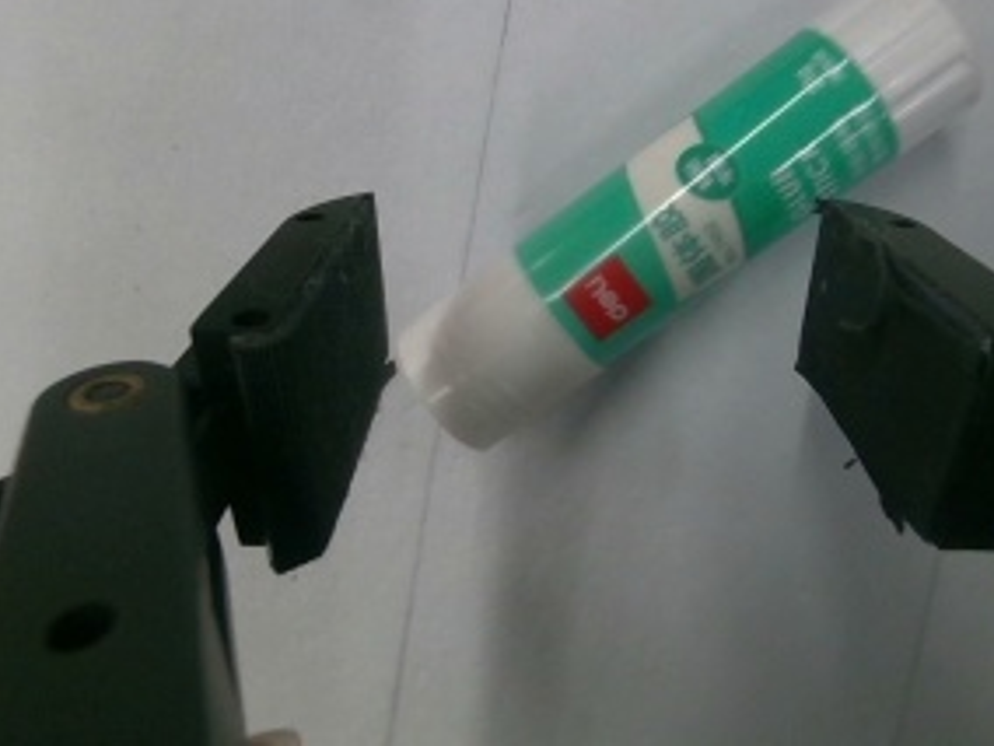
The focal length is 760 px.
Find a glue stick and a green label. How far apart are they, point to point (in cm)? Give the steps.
Glue stick: at (862, 85), depth ≈ 10.7 cm
Green label: at (785, 141), depth ≈ 11.0 cm
Gap in the image plane ≈ 1.3 cm
Depth gap = 11.0 - 10.7 = 0.3 cm
Distance = √(gap in the image plane² + depth gap²) = √(1.3² + 0.3²) = 1.3 cm
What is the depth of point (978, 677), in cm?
13.2
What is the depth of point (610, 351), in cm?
12.1
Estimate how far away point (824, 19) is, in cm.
11.3
